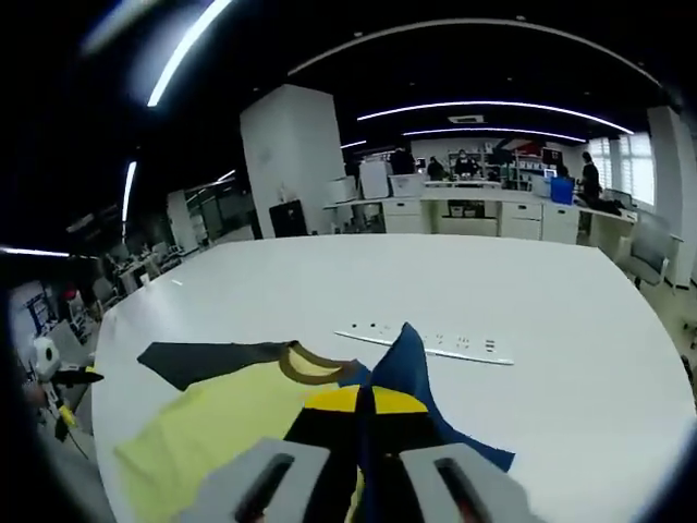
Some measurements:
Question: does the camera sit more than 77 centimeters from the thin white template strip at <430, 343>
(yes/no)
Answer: no

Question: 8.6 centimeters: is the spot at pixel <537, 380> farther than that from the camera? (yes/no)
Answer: yes

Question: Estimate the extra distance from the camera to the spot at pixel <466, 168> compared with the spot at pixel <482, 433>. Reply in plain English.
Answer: The depth gap between the spot at pixel <482, 433> and the farther spot at pixel <466, 168> is 443.7 centimeters.

